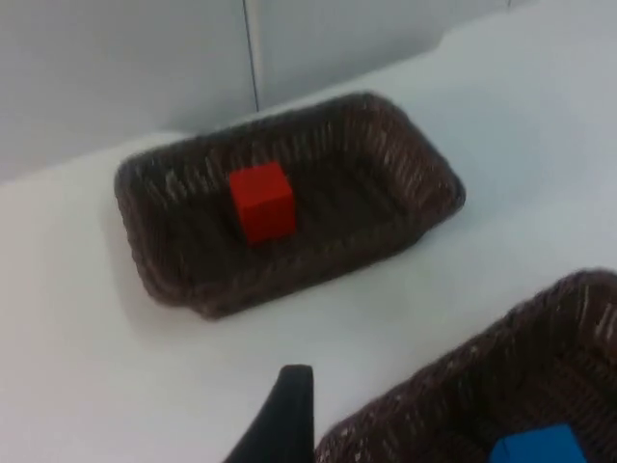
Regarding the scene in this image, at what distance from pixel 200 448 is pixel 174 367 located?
0.249ft

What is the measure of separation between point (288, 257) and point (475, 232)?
211 millimetres

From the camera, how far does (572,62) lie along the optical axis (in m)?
0.773

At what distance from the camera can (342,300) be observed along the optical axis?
54.0 cm

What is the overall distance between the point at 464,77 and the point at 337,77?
162mm

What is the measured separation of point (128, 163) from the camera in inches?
22.13

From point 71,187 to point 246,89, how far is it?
23.6cm

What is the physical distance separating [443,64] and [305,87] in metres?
0.185

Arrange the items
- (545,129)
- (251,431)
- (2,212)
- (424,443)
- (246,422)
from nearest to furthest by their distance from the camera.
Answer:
(251,431) < (424,443) < (246,422) < (2,212) < (545,129)

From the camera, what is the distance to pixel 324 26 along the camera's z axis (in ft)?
2.374

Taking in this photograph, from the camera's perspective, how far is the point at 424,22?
0.799 metres

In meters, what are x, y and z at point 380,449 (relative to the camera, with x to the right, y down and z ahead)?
(0.047, 0.145, 0.417)

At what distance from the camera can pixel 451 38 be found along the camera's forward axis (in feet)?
2.684

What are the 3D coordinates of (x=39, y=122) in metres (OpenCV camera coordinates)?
(-0.288, -0.126, 0.628)

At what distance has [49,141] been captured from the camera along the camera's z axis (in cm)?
64.8

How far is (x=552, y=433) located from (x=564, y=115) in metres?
0.439

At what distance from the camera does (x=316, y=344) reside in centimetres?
51.0

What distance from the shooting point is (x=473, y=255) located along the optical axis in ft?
1.872

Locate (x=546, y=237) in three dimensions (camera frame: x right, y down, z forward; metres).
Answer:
(0.228, -0.005, 0.582)

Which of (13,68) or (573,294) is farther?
(13,68)

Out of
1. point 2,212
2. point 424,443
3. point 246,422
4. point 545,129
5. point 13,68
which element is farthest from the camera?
point 545,129

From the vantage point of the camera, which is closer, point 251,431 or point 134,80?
point 251,431
